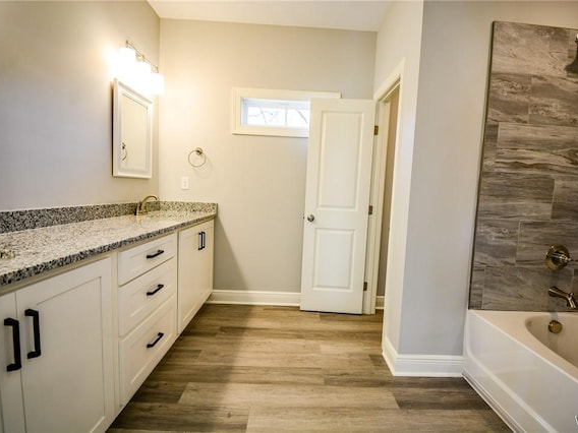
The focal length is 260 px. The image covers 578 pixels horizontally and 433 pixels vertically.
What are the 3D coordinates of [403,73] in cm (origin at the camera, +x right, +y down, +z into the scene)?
(78, -97, 170)

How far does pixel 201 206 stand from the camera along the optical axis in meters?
2.54

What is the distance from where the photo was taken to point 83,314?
3.20 ft

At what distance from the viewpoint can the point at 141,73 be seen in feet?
6.84

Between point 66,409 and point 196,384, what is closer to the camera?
point 66,409

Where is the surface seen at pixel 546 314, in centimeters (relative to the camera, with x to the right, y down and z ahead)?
(162, 62, 154)

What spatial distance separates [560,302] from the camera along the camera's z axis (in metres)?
1.60

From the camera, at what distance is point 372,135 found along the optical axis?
2279mm

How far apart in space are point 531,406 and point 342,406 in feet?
2.94

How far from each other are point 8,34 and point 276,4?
1758mm

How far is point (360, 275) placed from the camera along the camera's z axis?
7.87 ft

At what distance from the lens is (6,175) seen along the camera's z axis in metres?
1.22

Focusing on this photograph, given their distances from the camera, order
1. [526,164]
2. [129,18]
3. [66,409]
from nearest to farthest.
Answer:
[66,409], [526,164], [129,18]

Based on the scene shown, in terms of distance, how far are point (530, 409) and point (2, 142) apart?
8.96 feet

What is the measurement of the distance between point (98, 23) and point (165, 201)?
1390 mm

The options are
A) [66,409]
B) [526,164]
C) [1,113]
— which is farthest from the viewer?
[526,164]

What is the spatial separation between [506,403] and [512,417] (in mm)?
59

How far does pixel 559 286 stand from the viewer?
159 cm

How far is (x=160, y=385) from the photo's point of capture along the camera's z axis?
4.96 feet

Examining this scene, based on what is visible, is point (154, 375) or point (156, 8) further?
point (156, 8)

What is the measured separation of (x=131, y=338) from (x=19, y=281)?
2.16ft

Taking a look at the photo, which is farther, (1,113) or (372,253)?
(372,253)

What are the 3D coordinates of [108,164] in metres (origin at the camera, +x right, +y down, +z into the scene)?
(-1.29, -0.38, 1.88)
